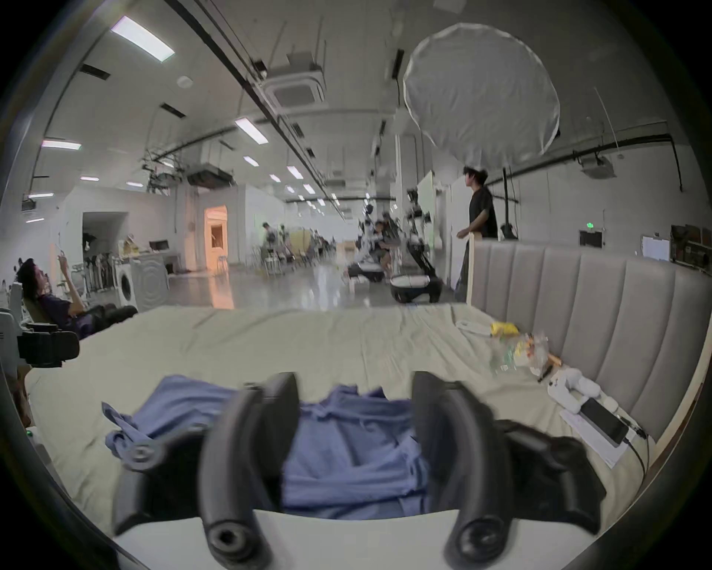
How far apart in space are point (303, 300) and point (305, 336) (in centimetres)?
254.6

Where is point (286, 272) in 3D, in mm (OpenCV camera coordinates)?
(-1929, -335, 5568)

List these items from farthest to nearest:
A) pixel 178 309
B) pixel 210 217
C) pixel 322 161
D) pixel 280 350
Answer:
pixel 322 161 > pixel 210 217 > pixel 178 309 > pixel 280 350

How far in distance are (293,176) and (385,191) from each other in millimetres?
3446

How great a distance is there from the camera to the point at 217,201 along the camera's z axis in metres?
5.985

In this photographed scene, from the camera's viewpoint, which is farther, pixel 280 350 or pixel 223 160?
pixel 223 160

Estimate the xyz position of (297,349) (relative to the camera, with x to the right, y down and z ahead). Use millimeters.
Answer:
(-188, 206, 640)

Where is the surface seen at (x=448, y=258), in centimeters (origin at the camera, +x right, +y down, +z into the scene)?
(159.3, -45.4, 340.0)

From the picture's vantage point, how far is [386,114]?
15.738ft

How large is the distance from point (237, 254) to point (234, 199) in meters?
1.908

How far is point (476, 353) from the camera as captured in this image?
560 mm

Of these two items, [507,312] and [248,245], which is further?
[248,245]

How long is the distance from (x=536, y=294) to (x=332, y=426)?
0.739 meters

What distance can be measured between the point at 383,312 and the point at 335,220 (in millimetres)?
6748

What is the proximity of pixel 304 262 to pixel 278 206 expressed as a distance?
102.12 inches

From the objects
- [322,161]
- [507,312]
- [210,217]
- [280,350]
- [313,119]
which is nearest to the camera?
[280,350]

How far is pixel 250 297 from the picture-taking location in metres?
3.390

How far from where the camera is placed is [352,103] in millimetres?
4503

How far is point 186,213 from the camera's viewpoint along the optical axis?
5404 millimetres

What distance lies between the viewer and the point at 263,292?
11.930 ft

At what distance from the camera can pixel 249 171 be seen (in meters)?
6.355

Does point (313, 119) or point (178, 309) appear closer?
point (178, 309)

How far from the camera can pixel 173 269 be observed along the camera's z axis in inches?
204.17
